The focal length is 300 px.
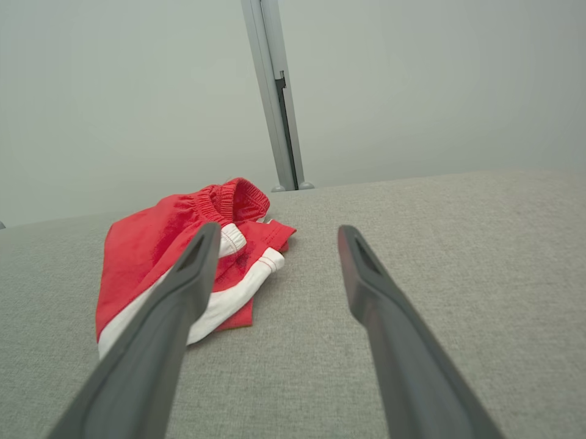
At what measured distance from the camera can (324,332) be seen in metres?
0.213

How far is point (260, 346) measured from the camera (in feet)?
0.692

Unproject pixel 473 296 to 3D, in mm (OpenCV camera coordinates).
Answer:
(133, 56, 221)

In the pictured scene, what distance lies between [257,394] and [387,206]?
246 millimetres

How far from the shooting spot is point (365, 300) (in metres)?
0.080

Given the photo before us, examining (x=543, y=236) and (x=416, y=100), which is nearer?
(x=543, y=236)

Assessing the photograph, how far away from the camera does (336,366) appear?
0.192 m

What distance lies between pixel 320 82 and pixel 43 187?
2.719ft

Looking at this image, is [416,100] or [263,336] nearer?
[263,336]

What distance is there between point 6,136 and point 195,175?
53.4 cm

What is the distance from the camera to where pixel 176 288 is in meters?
0.077

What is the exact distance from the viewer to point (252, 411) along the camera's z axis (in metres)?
0.177

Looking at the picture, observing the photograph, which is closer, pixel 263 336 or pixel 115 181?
pixel 263 336

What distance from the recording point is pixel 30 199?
85.3cm

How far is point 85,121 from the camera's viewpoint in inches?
27.65

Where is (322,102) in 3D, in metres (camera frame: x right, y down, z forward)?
(0.063, -0.247, 0.628)

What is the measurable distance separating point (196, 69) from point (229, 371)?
2.023ft
